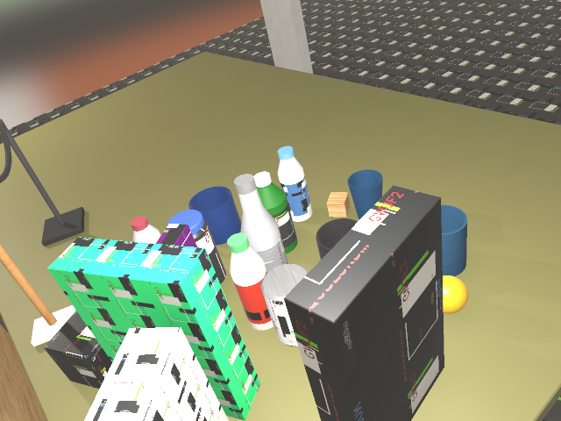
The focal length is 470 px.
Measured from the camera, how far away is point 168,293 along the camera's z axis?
1.661 feet

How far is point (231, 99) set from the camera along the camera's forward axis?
1578 mm

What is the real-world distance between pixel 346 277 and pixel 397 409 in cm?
22.6

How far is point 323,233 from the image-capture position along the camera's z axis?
32.15 inches

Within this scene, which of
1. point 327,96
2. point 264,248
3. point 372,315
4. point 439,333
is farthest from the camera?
point 327,96

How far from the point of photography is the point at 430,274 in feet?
1.673

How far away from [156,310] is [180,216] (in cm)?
29.5

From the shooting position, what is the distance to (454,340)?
670 mm

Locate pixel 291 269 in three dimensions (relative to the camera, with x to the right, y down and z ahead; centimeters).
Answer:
(1.6, 8.7, 69.7)

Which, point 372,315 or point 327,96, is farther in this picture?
point 327,96

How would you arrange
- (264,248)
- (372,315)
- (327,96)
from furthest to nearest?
1. (327,96)
2. (264,248)
3. (372,315)

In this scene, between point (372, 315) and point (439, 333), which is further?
point (439, 333)

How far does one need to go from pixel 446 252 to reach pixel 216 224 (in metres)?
0.434

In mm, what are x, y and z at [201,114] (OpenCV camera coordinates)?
(-257, -311, 1532)

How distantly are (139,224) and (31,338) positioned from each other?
27.4cm

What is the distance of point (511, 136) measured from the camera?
3.440 ft

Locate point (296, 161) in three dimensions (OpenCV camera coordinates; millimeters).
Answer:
(31, -93, 908)

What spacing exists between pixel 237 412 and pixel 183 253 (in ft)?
0.822

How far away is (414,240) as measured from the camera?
45.3cm

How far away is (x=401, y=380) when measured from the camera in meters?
0.527

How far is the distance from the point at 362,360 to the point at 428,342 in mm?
162

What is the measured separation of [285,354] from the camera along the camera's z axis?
2.338 ft
